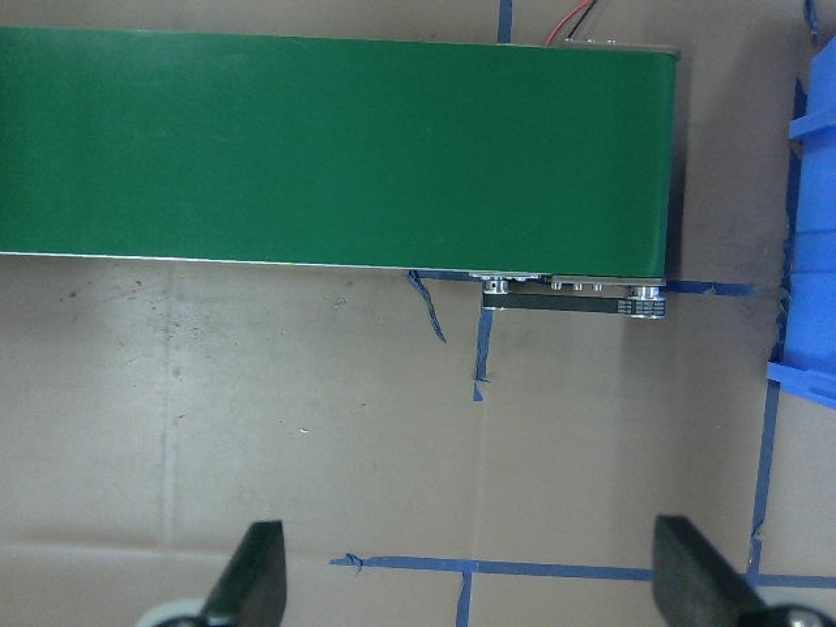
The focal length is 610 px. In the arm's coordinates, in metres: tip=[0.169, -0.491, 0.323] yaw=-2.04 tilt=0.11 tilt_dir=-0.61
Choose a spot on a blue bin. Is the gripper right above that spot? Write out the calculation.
Blue bin: at (805, 372)
Spot straight below the gripper: (431, 382)
Gap right in the picture ~ 0.271 m
Gap up in the picture ~ 0.007 m
Picture right, in the arm's axes = (cos(yaw), sin(yaw)) = (cos(-2.04), sin(-2.04)) = (-0.452, -0.892)
Picture up, in the arm's axes = (-sin(yaw), cos(yaw)) = (0.892, -0.452)
Move = gap right * picture right + gap up * picture up = 0.271 * (-0.452, -0.892) + 0.007 * (0.892, -0.452) = (-0.116, -0.245) m
Goal = tip + move = (0.169, -0.491) + (-0.116, -0.245) = (0.053, -0.736) m
Length of the move = sqrt((-0.116)**2 + (-0.245)**2) = 0.271 m
Lined up (within 0.02 m)? 0.271 >= 0.02, so no
